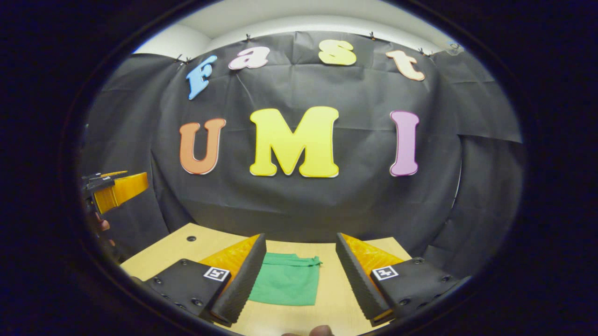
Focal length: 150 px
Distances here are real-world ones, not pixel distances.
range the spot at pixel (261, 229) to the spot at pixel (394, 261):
62.4 cm
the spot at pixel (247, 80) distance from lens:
56.2 cm
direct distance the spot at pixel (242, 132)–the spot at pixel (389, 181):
64.6 cm
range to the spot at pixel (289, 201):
57.2 cm
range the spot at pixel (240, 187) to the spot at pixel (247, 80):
57.1 cm
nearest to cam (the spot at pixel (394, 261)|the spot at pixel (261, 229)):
The spot at pixel (394, 261)
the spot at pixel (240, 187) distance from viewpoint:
58.4 cm
